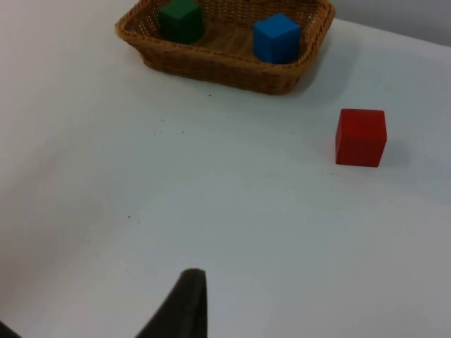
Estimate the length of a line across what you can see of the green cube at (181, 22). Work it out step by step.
Physical size ≈ 6.8 cm
Edges: (159, 22), (203, 22)
Size in pixels = 203 − 159 = 44 px
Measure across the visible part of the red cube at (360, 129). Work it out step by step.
Physical size ≈ 6.7 cm
Edges: (359, 166), (362, 109)
Size in pixels = √((362 − 359)² + (166 − 109)²) = 57 px
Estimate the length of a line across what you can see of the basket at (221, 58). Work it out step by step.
Physical size ≈ 26.3 cm
Edges: (133, 47), (319, 47)
Size in pixels = 319 − 133 = 186 px
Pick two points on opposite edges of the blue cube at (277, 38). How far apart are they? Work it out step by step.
Physical size ≈ 6.7 cm
Edges: (254, 37), (299, 39)
Size in pixels = √((299 − 254)² + (39 − 37)²) = 45 px
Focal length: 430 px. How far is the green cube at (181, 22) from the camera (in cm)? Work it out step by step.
Distance = focal length × physical size / size in pixels = 430 × 6.8 / 44 = 66.5 cm
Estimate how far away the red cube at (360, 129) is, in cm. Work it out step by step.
Distance = focal length × physical size / size in pixels = 430 × 6.7 / 57 = 50.5 cm
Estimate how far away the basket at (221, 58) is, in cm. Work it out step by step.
Distance = focal length × physical size / size in pixels = 430 × 26.3 / 186 = 60.8 cm
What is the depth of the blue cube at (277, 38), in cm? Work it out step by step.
Distance = focal length × physical size / size in pixels = 430 × 6.7 / 45 = 64.0 cm
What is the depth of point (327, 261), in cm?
44.0
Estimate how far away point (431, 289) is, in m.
0.415
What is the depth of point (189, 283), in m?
0.106
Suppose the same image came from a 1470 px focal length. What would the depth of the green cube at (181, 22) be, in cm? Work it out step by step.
Distance = focal length × physical size / size in pixels = 1470 × 6.8 / 44 = 227.2 cm
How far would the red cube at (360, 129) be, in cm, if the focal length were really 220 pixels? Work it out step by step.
Distance = focal length × physical size / size in pixels = 220 × 6.7 / 57 = 25.9 cm
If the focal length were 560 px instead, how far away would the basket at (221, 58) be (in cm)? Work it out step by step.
Distance = focal length × physical size / size in pixels = 560 × 26.3 / 186 = 79.2 cm
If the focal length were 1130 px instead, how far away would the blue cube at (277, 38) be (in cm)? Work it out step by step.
Distance = focal length × physical size / size in pixels = 1130 × 6.7 / 45 = 168.2 cm
